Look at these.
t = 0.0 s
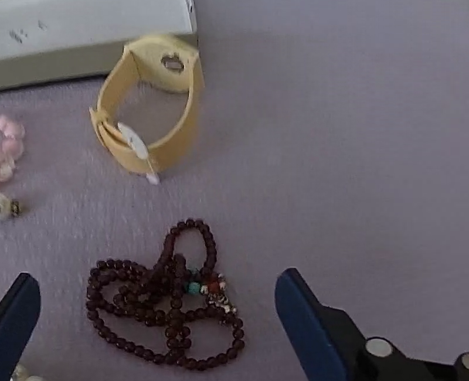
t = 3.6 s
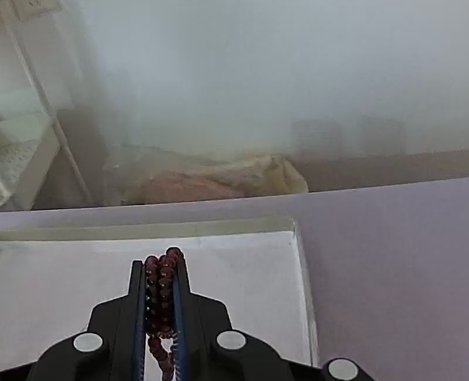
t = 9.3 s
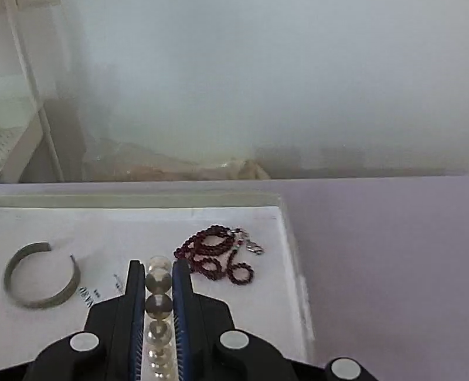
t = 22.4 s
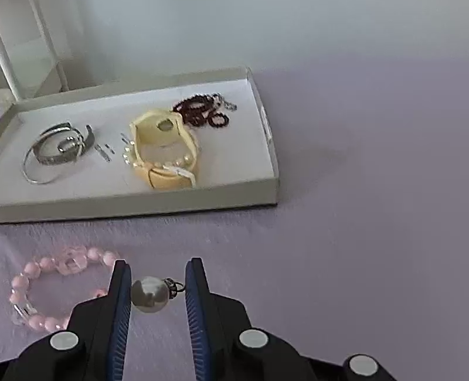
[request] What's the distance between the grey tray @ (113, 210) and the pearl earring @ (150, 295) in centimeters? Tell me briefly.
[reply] Roughly 15.4 centimetres.
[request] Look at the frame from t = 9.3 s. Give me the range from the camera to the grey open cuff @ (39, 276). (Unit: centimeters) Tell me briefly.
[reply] I'd estimate 26.0 centimetres.
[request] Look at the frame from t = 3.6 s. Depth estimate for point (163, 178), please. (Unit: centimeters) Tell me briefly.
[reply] 69.2 centimetres from the camera.
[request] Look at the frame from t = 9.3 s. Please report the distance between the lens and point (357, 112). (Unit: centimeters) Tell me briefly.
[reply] Roughly 71.7 centimetres from the viewpoint.
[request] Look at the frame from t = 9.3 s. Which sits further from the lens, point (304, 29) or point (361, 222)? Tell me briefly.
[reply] That's point (304, 29).
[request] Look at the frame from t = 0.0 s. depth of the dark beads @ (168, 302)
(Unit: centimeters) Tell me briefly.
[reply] 13.0 centimetres from the camera.
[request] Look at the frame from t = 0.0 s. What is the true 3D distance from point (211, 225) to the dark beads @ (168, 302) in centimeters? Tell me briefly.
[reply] It's about 3.9 centimetres.
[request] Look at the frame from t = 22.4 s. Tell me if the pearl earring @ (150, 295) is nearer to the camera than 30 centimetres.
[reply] Yes
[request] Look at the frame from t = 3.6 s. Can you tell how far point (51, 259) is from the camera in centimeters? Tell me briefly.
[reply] Its depth is about 28.5 centimetres.
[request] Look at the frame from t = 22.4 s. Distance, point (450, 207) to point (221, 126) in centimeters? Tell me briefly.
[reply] Looks like 22.6 centimetres.
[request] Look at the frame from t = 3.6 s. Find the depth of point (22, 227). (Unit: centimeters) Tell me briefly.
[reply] Looks like 29.4 centimetres.
